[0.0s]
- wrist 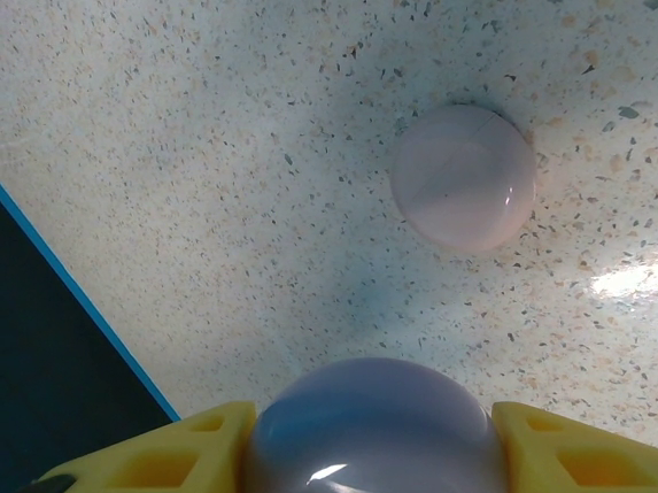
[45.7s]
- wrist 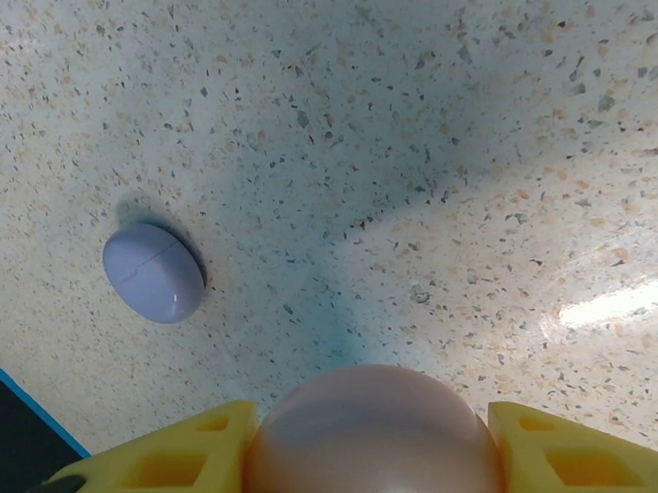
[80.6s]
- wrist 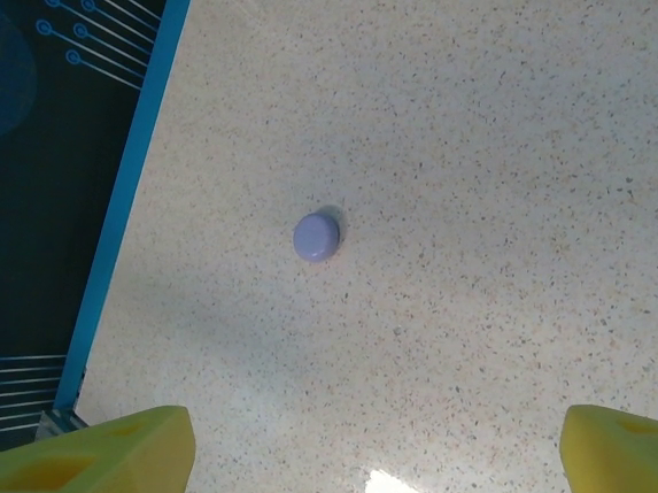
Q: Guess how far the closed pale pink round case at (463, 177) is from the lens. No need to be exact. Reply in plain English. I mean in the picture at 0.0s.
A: The distance between the lens and the closed pale pink round case at (463, 177) is 14 cm.
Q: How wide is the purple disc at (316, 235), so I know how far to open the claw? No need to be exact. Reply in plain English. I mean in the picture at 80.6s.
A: The purple disc at (316, 235) is roughly 5 cm across.
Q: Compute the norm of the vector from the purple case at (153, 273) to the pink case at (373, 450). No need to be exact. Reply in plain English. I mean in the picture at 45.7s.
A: In the real scene, the purple case at (153, 273) and the pink case at (373, 450) are separated by 15 cm, point to point.
